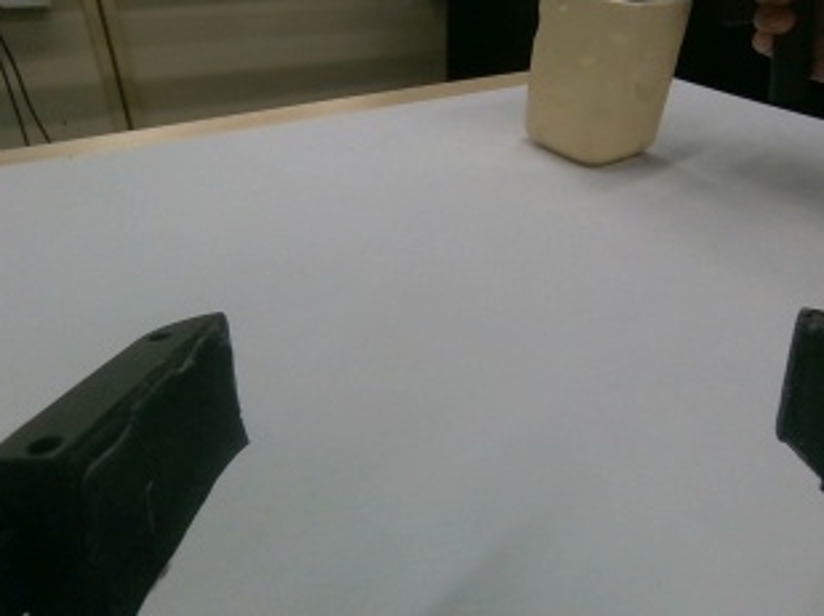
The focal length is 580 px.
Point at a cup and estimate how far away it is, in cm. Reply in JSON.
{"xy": [609, 38], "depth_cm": 36.2}
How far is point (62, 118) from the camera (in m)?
1.268
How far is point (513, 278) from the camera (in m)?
0.286
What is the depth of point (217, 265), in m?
0.276
